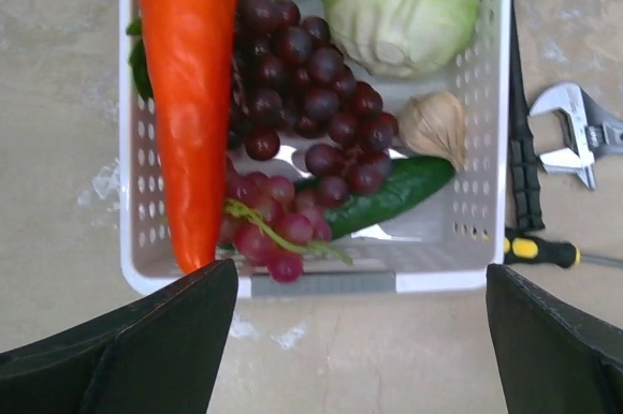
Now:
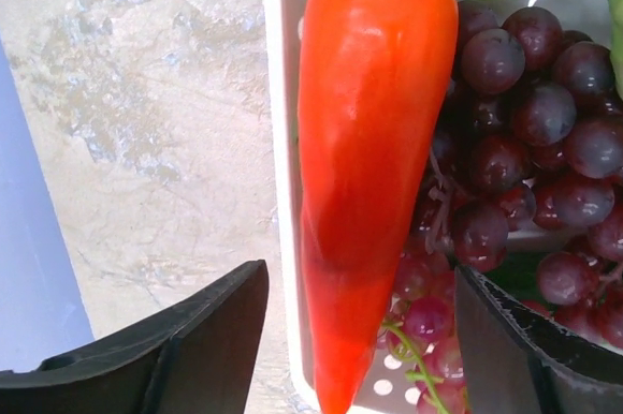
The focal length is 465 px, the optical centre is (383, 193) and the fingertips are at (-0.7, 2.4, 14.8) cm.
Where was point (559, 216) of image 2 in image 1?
[310, 118]
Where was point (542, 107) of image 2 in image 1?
[293, 37]
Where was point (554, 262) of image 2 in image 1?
[313, 147]
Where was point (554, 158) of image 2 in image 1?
[303, 79]
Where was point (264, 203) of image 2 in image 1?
[70, 184]
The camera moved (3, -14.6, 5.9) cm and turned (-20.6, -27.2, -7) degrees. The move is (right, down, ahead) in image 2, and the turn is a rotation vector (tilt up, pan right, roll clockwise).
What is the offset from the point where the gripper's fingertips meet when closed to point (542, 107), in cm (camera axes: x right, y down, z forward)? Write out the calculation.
Match in image 1: (293, 37)
Lens distortion: small
Without the rotation = (293, 37) rotated by (20.6, 27.2, 7) degrees = (564, -197)
Parallax in y = -197 − 107 = -304 px
Pixels from centre = -197 − 193 = -390 px
Depth = (focal length × move down − pixels from centre × move ahead) / parallax = (465 × (-14.6) − (-390) × 5.9) / (-304) = (-6789 − (-2301)) / (-304) = -4488 / (-304) = 14.8 cm
Right of the camera = (x − centre x) × depth / focal length = (542 − 383) × 14.8 / 465 = 5.1 cm
Down from the camera = (y − centre y) × depth / focal length = (107 − 193) × 14.8 / 465 = -2.7 cm
From the fingertips = (right, down, depth) − fingertips = (5.1, -2.7, 14.8) − (-0.7, 2.4, 14.8) = (5.8, -5.1, 0.0) cm
Would closing now pinch that exact spot? no
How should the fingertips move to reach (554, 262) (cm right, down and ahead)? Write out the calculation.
Match in image 1: (313, 147)
Lens distortion: small
Without the rotation = (313, 147) rotated by (20.6, 27.2, 7) degrees = (566, -41)
Parallax in y = -41 − 262 = -303 px
Pixels from centre = -41 − 193 = -234 px
Depth = (focal length × move down − pixels from centre × move ahead) / parallax = (465 × (-14.6) − (-234) × 5.9) / (-303) = (-6789 − (-1380.6)) / (-303) = -5408.4 / (-303) = 17.8 cm
Right of the camera = (x − centre x) × depth / focal length = (554 − 383) × 17.8 / 465 = 6.5 cm
Down from the camera = (y − centre y) × depth / focal length = (262 − 193) × 17.8 / 465 = 2.6 cm
From the fingertips = (right, down, depth) − fingertips = (6.5, 2.6, 17.8) − (-0.7, 2.4, 14.8) = (7.2, 0.2, 3.0) cm
Would closing now pinch that exact spot? no
